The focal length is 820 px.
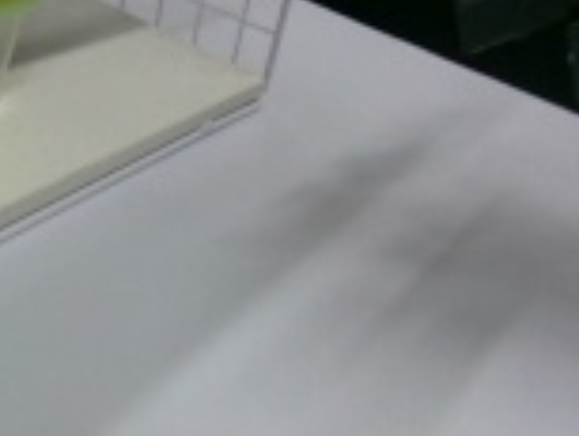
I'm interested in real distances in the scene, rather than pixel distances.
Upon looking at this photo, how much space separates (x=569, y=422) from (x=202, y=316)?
0.442ft

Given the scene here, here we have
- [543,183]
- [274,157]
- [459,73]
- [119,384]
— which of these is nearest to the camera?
[119,384]

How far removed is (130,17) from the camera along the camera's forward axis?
1.521ft

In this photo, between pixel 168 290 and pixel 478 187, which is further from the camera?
pixel 478 187

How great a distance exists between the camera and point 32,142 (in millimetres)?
329

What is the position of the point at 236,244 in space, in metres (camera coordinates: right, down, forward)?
(-0.022, 0.011, 0.334)

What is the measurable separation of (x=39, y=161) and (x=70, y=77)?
0.255ft

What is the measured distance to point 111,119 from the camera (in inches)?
14.28

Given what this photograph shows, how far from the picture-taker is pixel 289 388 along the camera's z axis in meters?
0.271

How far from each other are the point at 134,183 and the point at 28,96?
2.46 inches

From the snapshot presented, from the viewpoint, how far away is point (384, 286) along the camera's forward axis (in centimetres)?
33.7

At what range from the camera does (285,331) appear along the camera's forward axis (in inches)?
11.65

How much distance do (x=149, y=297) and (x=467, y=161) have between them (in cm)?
22.7

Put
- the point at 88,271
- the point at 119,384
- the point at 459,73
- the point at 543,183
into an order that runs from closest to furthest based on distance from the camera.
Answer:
the point at 119,384 → the point at 88,271 → the point at 543,183 → the point at 459,73

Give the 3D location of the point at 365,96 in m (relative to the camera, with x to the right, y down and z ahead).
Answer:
(0.042, -0.068, 0.494)

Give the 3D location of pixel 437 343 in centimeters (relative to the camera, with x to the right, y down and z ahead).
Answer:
(5.5, 4.8, 31.5)

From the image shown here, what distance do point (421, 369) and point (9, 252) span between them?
0.155 metres

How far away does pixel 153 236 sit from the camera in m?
0.322

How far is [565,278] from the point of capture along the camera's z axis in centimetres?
38.1

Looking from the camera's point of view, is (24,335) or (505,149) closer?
(24,335)

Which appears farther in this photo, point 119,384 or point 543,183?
point 543,183

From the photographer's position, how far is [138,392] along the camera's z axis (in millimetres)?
250
